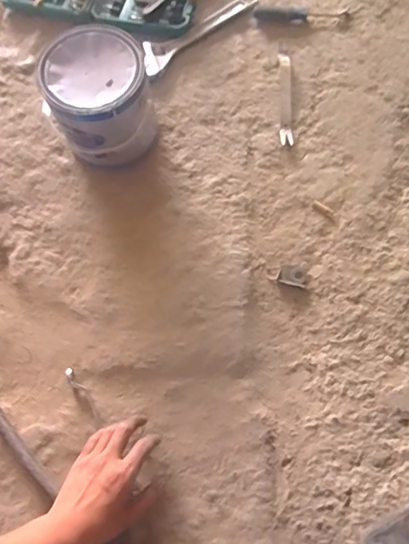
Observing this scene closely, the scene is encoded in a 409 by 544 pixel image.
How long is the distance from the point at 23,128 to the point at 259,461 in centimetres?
67.2

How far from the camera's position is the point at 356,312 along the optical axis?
2.328ft

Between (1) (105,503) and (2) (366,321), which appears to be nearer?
(1) (105,503)

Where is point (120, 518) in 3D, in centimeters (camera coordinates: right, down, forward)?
(-9.4, 27.7, 55.3)

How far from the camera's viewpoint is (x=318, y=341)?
70.2 centimetres

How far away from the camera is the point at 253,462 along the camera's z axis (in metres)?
0.639

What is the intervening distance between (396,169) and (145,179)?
16.47 inches

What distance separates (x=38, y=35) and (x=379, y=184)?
2.293 feet

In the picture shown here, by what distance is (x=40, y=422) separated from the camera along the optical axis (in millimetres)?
676

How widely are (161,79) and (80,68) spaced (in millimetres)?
204

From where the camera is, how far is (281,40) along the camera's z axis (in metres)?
0.884

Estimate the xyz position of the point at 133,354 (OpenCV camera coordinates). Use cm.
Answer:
(-10.1, 11.7, 69.0)

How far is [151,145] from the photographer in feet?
2.657

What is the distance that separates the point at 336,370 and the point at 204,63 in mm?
586

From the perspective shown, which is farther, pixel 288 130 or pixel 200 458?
pixel 288 130

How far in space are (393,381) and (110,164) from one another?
21.42 inches

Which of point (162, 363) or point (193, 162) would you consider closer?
point (162, 363)

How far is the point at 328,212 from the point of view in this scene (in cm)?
76.1

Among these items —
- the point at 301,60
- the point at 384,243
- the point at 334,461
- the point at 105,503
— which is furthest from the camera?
the point at 301,60

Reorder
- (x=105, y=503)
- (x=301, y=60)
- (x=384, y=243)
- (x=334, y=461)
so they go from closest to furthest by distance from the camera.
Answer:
(x=105, y=503) → (x=334, y=461) → (x=384, y=243) → (x=301, y=60)

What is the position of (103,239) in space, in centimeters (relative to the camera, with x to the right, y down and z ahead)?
(-15.9, -5.1, 75.7)

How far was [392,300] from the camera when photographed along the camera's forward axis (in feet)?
2.334

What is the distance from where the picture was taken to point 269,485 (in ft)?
2.070
